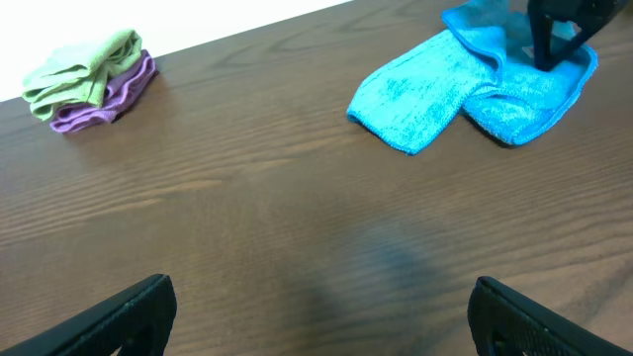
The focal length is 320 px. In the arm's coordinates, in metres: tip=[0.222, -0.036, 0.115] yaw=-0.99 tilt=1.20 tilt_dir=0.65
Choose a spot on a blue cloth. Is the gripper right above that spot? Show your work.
Blue cloth: at (469, 72)
Where the gripper would land: below the image
Error right in the image: about 0.139 m
Error up in the image: about 0.261 m
Image right, in the arm's axes = (cos(yaw), sin(yaw)) = (cos(-0.99), sin(-0.99)) = (0.549, -0.836)
Image up, in the arm's axes = (-sin(yaw), cos(yaw)) = (0.836, 0.549)
Move = error right * image right + error up * image up = 0.139 * (0.549, -0.836) + 0.261 * (0.836, 0.549) = (0.295, 0.027) m
New position = tip + move = (0.222, -0.036) + (0.295, 0.027) = (0.517, -0.009) m
Distance to move = sqrt(0.295^2 + 0.027^2) = 0.296 m
Lined up (within 0.02 m)? 0.296 >= 0.02, so no
